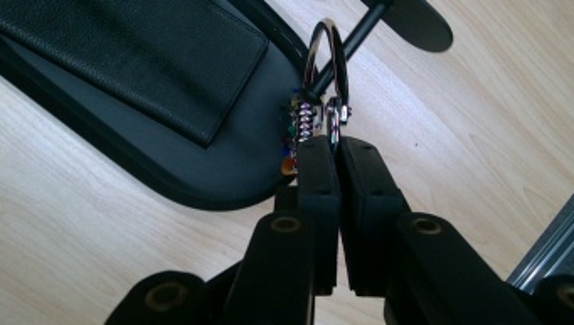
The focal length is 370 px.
- Estimate the true distance between pixel 137,219 and pixel 522,24. Measure in cm. Format: JSON
- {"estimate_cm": 37}
- Estimate the true distance between pixel 130,56 and pixel 386,37. Measure in cm. Format: JSON
- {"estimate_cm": 20}
- Estimate the true distance between pixel 559,36 and pixel 214,98. Measure in cm. Format: JSON
- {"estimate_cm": 31}
- Guess how far pixel 559,36 is from the lens. Measure in cm. Format: JSON
- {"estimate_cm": 32}
- Find the distance between pixel 522,24 and the camera. Measure in cm. Format: JSON
- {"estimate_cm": 31}
- how far away is pixel 386,37 from the camera in this shot
Measure in cm. Format: JSON
- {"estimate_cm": 30}
